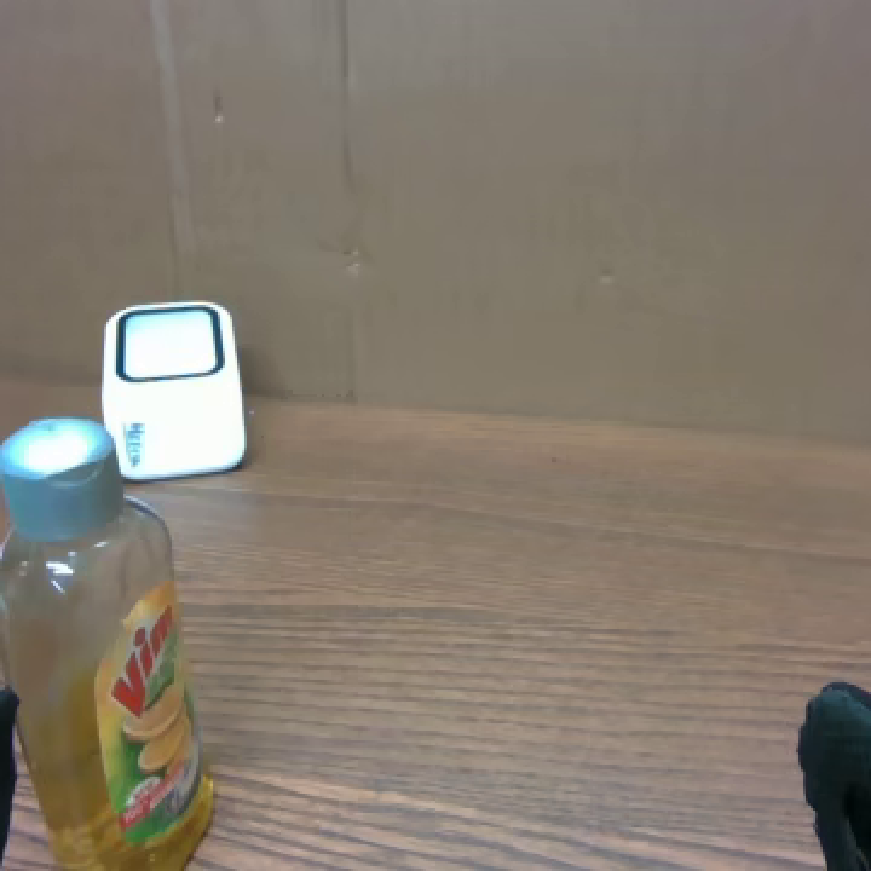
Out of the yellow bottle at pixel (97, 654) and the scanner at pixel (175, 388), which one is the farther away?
scanner
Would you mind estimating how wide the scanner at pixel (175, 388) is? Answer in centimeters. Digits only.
8.8
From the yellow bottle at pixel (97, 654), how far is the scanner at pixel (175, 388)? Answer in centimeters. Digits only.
31.6
